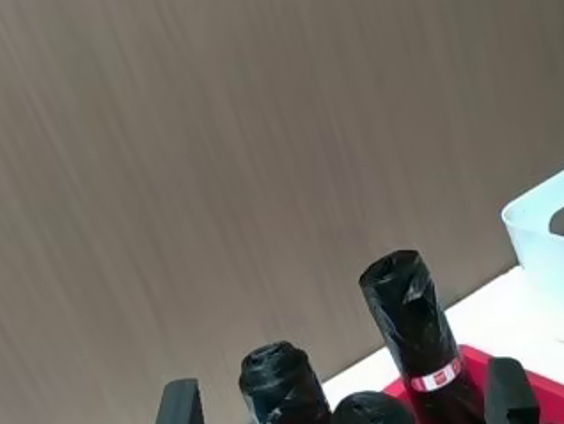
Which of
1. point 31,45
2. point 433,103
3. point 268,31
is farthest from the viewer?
point 433,103

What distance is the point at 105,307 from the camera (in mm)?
539

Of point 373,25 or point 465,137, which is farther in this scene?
point 465,137

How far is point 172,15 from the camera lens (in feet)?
1.709

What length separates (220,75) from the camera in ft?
1.784

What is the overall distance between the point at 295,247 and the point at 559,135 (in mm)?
300

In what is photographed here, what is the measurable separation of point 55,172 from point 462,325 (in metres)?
0.380

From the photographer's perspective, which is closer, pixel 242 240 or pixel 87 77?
pixel 87 77

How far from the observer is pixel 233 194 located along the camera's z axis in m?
0.566

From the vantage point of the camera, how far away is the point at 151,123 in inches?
20.86

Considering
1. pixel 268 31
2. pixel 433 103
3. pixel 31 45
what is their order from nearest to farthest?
1. pixel 31 45
2. pixel 268 31
3. pixel 433 103

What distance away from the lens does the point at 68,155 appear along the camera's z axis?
51.0cm

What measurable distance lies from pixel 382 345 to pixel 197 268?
0.199 m

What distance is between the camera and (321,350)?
0.626 meters

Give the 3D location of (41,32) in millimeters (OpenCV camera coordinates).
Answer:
(-168, -126, 489)

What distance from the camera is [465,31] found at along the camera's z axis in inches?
24.36

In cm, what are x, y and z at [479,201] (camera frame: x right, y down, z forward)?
(19.0, -1.1, 66.4)

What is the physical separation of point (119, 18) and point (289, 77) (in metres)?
0.141

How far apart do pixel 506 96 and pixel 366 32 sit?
163 mm

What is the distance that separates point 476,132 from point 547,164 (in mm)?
95

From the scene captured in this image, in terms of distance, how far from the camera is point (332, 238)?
60.9 cm

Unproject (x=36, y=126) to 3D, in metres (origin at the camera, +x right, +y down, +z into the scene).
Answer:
(-0.173, -0.061, 0.499)
